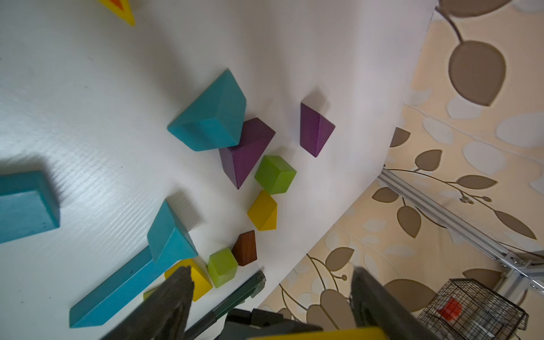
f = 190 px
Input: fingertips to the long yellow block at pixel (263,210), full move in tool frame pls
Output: left: 1.0 cm, down: 6.5 cm, forward: 13.2 cm
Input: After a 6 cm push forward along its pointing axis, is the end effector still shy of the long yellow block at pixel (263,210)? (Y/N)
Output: Y
